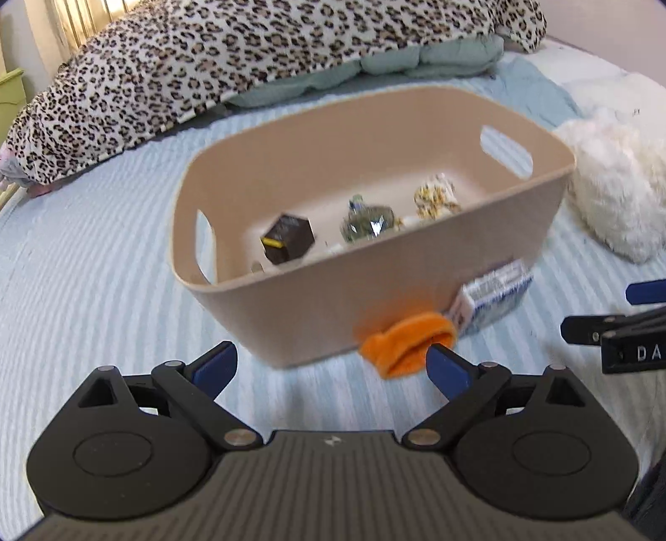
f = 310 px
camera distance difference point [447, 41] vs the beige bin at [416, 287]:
33.0cm
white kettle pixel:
white kettle not found
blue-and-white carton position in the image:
[494, 293]
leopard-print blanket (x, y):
[249, 52]
